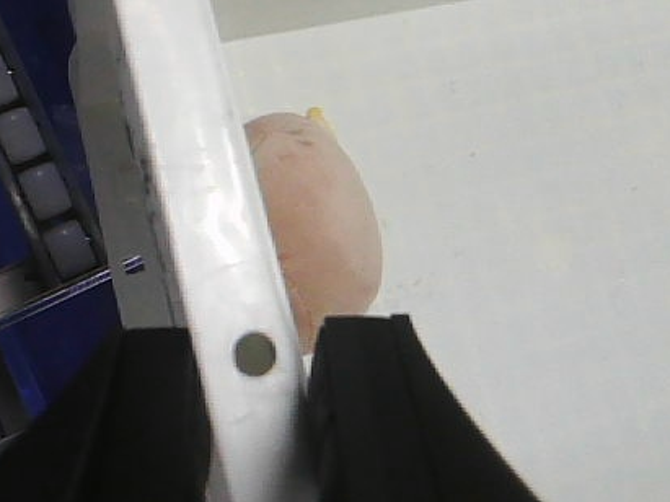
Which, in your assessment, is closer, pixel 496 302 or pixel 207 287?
pixel 207 287

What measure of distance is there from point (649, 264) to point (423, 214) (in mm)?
119

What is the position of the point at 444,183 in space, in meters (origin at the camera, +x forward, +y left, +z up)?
(0.397, -0.052, 0.033)

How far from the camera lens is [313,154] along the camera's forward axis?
307mm

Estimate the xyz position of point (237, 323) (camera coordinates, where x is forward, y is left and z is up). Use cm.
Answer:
(10.9, 1.3, -1.0)

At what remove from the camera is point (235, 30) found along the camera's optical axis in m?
0.368

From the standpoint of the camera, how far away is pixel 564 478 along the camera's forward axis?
0.394 m

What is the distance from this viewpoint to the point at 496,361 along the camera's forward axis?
390 mm

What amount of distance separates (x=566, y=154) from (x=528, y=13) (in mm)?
76

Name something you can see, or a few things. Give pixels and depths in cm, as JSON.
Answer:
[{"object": "pale pink-beige toy", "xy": [312, 224], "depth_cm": 30.1}]

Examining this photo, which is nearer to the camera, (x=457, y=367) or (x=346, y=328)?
(x=346, y=328)

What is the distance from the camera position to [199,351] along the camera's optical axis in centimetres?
10.6

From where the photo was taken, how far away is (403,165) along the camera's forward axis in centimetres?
39.2

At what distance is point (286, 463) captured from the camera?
10.7 centimetres

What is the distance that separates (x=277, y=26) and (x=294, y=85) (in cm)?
2.9

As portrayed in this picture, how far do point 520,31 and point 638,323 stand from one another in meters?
0.155

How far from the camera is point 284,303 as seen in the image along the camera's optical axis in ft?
0.367
